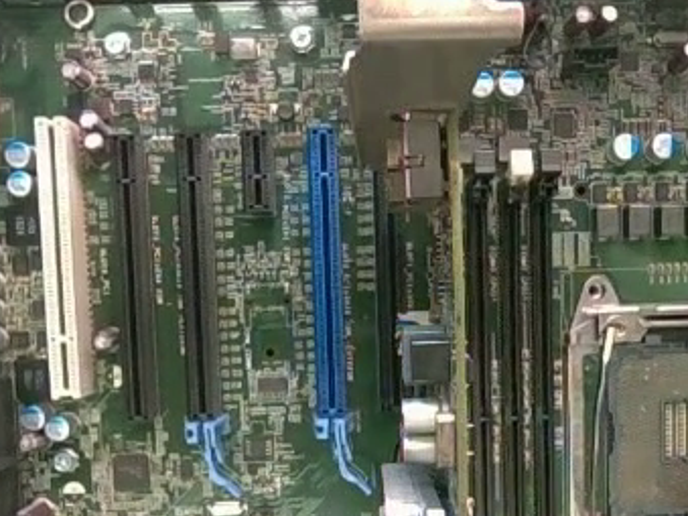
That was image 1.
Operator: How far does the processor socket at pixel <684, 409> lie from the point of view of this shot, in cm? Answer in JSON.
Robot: {"answer_cm": 25.5}
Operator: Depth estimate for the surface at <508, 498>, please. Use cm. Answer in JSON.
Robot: {"answer_cm": 25.3}
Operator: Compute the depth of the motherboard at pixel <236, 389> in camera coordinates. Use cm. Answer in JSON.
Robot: {"answer_cm": 25.9}
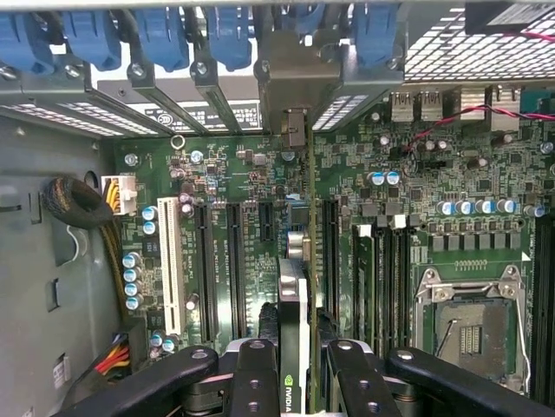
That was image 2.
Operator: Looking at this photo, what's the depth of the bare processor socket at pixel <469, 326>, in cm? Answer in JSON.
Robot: {"answer_cm": 23.0}
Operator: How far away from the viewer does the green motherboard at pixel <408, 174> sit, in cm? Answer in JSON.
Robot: {"answer_cm": 22.2}
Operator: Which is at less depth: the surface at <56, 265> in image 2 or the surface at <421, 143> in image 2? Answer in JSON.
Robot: {"answer": "surface at <56, 265> in image 2"}
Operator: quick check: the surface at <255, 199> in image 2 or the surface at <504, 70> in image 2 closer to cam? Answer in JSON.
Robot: {"answer": "surface at <504, 70> in image 2"}
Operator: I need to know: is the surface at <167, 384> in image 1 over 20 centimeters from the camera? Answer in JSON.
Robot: {"answer": true}
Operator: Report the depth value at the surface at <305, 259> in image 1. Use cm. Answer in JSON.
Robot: {"answer_cm": 26.0}
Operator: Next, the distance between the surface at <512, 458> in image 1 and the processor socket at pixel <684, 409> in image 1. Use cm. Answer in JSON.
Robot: {"answer_cm": 5.9}
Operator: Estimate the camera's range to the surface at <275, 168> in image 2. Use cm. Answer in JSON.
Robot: {"answer_cm": 21.9}
